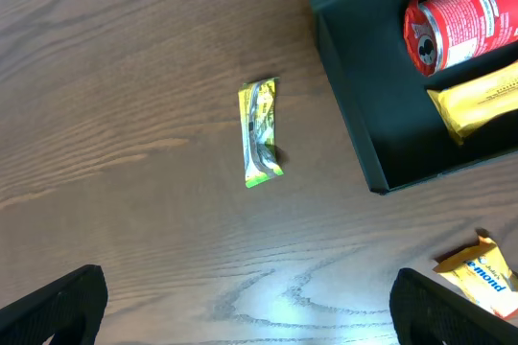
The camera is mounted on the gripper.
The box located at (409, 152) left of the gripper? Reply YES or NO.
NO

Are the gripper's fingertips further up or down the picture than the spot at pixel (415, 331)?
In the picture, the gripper's fingertips appear further up.

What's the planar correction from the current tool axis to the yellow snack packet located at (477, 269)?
The sideways and vertical offset from the gripper's axis to the yellow snack packet located at (477, 269) is 22.2 cm to the right and 14.2 cm down.

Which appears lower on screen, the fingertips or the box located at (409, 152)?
The fingertips are lower in the frame.

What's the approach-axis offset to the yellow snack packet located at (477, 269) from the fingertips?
Close to 15.4 cm.

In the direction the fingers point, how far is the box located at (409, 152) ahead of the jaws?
Roughly 23.9 cm.

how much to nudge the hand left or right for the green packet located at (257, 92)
1.3 cm to the right, approximately.

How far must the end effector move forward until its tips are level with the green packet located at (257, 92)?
Approx. 28.1 cm.

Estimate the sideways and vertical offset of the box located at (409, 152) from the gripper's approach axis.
The alignment correction needed for the box located at (409, 152) in the gripper's frame is 17.6 cm to the right and 5.6 cm down.

